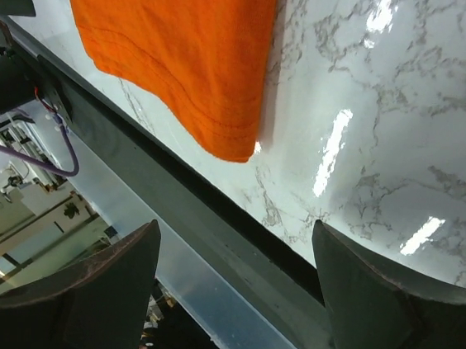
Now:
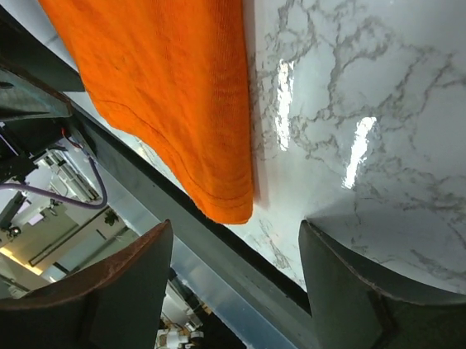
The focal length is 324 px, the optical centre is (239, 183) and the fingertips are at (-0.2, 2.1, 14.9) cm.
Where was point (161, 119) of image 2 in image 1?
[167, 41]
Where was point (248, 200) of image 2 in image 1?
[252, 134]
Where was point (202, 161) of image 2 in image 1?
[211, 80]
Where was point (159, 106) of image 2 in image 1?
[167, 25]
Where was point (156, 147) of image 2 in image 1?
[153, 83]
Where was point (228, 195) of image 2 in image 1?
[235, 121]
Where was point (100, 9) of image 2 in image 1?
out of view
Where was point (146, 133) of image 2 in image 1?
[144, 66]
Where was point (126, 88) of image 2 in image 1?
[129, 10]
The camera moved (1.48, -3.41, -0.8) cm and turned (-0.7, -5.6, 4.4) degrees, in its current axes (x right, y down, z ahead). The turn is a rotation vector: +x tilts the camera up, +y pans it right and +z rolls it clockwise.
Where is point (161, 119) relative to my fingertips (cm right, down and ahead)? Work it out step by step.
Match in image 1: (167, 41)
Lens distortion: small
Without the rotation = (167, 41) rotated by (0.7, 5.6, -4.4) degrees = (189, 44)
Shift in y = 44 − 119 = -75 px
Pixels from centre = 44 − 183 = -139 px
Depth = (focal length × move down − pixels from centre × move ahead) ÷ shift = (324 × (-3.41) − (-139) × (-0.8)) ÷ (-75) = (-1104.84 − 111.2) ÷ (-75) = -1216.04 ÷ (-75) = 16.2 cm
Right of the camera = (x − centre x) × depth ÷ focal length = (161 − 239) × 16.2 ÷ 324 = -3.9 cm
Down from the camera = (y − centre y) × depth ÷ focal length = (119 − 183) × 16.2 ÷ 324 = -3.2 cm
Offset = (right, down, depth) − fingertips = (-3.9, -3.2, 16.2) − (-0.2, 2.1, 14.9) = (-3.7, -5.3, 1.3) cm
Is that point where the fingertips would close? no
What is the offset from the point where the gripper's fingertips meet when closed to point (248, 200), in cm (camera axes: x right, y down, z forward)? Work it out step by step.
Match in image 1: (252, 134)
Lens distortion: small
Without the rotation = (252, 134) rotated by (0.7, 5.6, -4.4) degrees = (280, 127)
Shift in y = 127 − 200 = -73 px
Pixels from centre = 127 − 183 = -56 px
Depth = (focal length × move down − pixels from centre × move ahead) ÷ shift = (324 × (-3.41) − (-56) × (-0.8)) ÷ (-73) = (-1104.84 − 44.8) ÷ (-73) = -1149.64 ÷ (-73) = 15.7 cm
Right of the camera = (x − centre x) × depth ÷ focal length = (248 − 239) × 15.7 ÷ 324 = 0.4 cm
Down from the camera = (y − centre y) × depth ÷ focal length = (200 − 183) × 15.7 ÷ 324 = 0.8 cm
Offset = (right, down, depth) − fingertips = (0.4, 0.8, 15.7) − (-0.2, 2.1, 14.9) = (0.6, -1.3, 0.8) cm
Is that point where the fingertips would close? maybe
